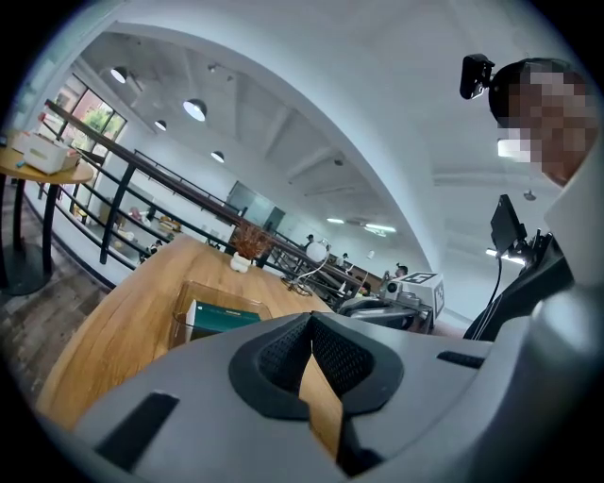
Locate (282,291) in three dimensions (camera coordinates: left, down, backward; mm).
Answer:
(146, 301, -819)

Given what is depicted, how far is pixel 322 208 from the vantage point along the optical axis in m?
7.01

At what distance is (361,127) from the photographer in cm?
133.4

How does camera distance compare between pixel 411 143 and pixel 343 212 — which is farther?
pixel 343 212

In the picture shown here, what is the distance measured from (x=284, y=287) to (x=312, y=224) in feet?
21.04

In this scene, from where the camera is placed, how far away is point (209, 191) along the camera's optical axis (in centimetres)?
543.9

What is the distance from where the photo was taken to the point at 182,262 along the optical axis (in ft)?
1.49

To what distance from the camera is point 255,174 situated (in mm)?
5942

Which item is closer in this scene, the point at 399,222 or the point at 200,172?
the point at 399,222

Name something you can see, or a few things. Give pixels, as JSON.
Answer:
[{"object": "holder", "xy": [179, 326]}]

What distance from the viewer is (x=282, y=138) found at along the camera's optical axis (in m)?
3.94

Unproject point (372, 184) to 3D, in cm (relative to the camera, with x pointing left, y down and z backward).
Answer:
(-88.3, -77.9, -176.1)

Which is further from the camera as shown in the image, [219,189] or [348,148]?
[219,189]

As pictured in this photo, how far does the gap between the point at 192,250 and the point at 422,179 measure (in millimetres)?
3374

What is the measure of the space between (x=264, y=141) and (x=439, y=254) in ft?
22.84

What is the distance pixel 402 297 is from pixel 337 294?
1707mm

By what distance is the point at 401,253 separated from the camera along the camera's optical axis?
500.9 centimetres

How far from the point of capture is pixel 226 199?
5.88 m
